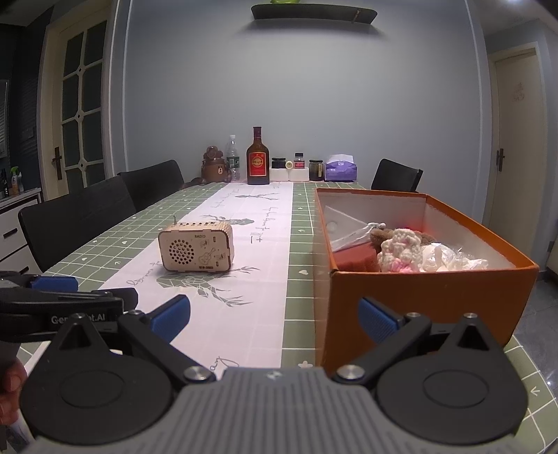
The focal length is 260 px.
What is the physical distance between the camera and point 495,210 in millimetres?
2032

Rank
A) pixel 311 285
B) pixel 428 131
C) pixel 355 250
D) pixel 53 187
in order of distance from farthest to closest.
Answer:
pixel 53 187, pixel 428 131, pixel 311 285, pixel 355 250

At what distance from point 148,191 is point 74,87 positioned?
53.46 inches

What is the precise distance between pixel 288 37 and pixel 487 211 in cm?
254.7

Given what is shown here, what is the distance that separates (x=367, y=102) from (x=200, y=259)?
114.3 cm

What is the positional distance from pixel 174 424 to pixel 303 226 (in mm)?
579

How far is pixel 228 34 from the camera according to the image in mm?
1023

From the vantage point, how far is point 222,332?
274 mm

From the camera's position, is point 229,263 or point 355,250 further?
point 229,263

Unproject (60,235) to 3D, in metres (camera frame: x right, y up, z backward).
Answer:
(-0.503, -0.002, -0.464)

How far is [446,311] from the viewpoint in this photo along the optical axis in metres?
0.166

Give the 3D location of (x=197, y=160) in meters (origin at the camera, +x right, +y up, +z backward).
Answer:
(-0.395, 0.381, -1.264)

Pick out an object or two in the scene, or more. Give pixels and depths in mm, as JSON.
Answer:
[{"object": "crocheted toy", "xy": [401, 253], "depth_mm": 216}, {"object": "orange box", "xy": [429, 297], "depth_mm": 164}]

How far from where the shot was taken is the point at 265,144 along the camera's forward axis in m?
1.216

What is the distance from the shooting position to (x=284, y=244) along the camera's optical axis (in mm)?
509

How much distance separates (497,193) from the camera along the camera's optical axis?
1975 millimetres

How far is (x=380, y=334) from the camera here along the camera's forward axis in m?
0.099

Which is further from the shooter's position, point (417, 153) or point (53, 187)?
point (53, 187)
